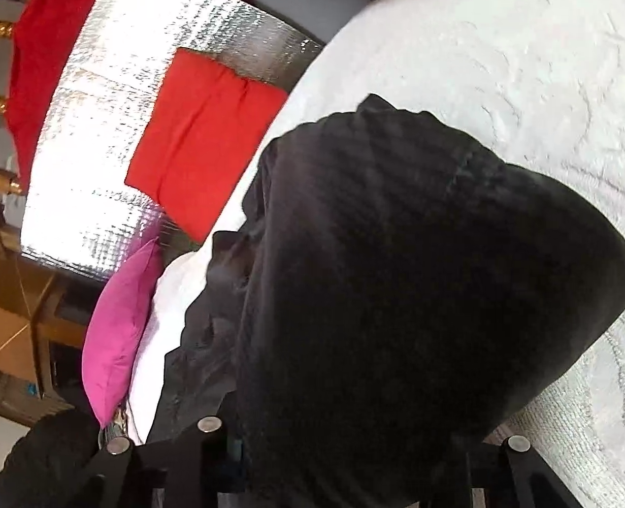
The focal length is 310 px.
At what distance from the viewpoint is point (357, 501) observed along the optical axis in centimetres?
8.2

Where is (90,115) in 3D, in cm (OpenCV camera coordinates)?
(-62.5, -41.1, 65.5)

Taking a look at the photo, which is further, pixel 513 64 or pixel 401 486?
pixel 513 64

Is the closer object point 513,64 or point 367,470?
point 367,470

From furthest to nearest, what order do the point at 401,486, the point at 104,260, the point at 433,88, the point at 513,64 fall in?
the point at 104,260 > the point at 433,88 > the point at 513,64 > the point at 401,486

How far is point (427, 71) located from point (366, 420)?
0.807ft

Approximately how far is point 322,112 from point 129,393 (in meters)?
0.746

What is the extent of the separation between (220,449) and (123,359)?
643 millimetres

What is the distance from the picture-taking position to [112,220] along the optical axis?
850 mm

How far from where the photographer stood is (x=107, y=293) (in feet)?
2.120

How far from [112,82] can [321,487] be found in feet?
3.140

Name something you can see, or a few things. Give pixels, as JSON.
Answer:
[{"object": "bedspread", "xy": [588, 76]}]

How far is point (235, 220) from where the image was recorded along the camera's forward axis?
0.493 metres

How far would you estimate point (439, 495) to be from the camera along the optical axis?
0.049 metres

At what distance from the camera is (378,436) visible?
8.7cm

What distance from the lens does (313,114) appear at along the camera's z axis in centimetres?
38.2

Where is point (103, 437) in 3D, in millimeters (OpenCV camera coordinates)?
(-585, 492, 605)

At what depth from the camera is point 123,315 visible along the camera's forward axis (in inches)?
22.02
